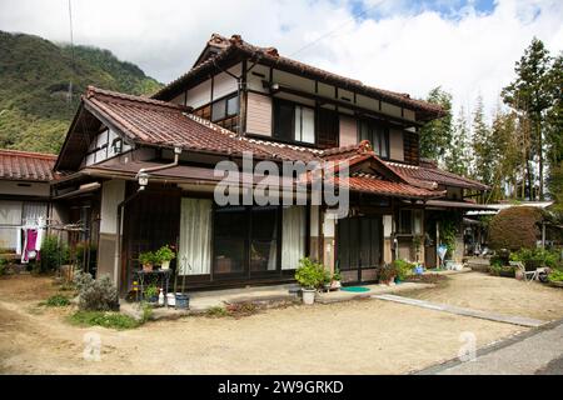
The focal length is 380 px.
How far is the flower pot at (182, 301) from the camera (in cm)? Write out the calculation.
Edge pixels: (182, 292), (182, 309)
Physical span ≈ 33.4 cm
Span in the image = 309 - 292 = 17 px
Distance = focal length * physical span / span in the image = 380 * 33.4 / 17 = 746.6 cm
